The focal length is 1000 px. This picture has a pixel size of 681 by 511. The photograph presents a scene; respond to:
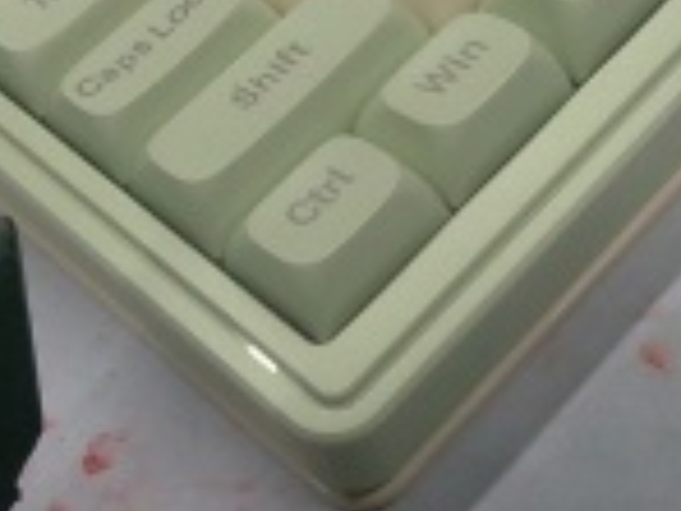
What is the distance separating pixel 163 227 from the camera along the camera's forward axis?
12.7 cm

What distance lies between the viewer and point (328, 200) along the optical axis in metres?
0.117

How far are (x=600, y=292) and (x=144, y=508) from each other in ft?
0.224

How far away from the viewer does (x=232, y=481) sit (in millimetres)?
131

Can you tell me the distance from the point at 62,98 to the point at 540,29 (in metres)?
0.063

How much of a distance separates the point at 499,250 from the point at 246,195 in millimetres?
31

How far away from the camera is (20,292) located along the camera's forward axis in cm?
10.0

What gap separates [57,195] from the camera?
13.5 centimetres

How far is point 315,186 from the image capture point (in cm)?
11.8

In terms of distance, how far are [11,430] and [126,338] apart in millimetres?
52

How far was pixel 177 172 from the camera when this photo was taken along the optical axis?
0.400 feet

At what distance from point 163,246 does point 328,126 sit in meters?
0.026

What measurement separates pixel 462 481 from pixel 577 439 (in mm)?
15

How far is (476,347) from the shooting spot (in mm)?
119

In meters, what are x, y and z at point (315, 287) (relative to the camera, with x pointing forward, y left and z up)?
(0.113, 0.003, -0.004)

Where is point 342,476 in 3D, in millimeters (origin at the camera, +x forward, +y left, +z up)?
(117, 0, -27)

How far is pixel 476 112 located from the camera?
119 mm

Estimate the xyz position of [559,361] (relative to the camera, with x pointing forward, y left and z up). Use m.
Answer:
(0.130, -0.029, -0.014)
